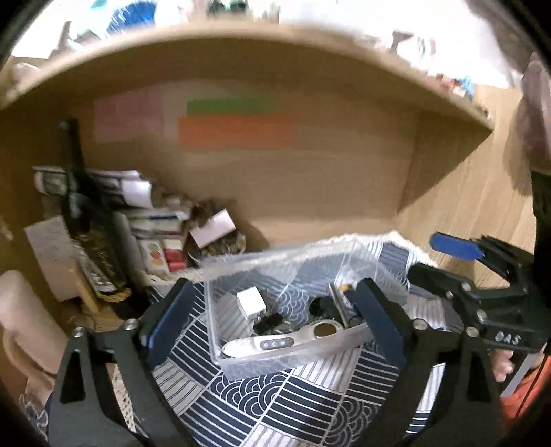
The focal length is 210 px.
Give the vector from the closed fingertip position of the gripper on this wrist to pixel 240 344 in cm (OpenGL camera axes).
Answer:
(-4.1, -11.3, -9.2)

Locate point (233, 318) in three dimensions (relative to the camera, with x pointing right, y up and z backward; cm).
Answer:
(-6.0, -13.7, -27.6)

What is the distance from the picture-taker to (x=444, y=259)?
354 mm

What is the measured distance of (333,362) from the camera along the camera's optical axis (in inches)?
8.63

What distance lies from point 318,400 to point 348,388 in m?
0.042

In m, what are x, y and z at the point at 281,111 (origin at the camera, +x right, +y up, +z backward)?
(0.011, 0.193, -0.332)

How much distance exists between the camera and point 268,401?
17.4 centimetres

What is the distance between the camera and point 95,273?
18.8cm

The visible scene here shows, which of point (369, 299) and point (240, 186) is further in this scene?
point (240, 186)

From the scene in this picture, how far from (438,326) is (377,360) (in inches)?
5.14

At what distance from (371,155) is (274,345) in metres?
0.406

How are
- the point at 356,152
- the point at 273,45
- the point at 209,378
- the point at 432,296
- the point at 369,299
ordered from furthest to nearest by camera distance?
the point at 356,152
the point at 432,296
the point at 209,378
the point at 273,45
the point at 369,299

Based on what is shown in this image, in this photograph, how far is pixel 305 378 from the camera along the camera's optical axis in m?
0.200

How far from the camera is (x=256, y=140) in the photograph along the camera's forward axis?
0.350m

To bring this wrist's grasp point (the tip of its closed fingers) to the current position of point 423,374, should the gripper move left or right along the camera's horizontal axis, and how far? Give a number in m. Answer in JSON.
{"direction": "right", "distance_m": 0.047}

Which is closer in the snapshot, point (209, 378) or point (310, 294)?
point (209, 378)

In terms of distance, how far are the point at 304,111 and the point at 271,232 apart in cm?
25.2

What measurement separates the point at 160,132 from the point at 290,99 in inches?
9.12

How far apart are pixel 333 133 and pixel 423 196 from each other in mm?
265

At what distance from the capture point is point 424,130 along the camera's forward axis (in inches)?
14.67

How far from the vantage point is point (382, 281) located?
0.923ft

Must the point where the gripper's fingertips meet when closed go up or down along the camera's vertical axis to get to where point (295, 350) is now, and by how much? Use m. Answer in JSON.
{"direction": "down", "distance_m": 0.087}

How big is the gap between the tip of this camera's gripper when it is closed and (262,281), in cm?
22.9

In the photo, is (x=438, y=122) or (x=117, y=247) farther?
(x=438, y=122)

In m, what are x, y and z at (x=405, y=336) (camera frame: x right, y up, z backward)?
(0.050, -0.044, -0.061)

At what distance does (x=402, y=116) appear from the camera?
0.372 metres

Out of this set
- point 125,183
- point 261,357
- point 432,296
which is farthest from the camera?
point 432,296
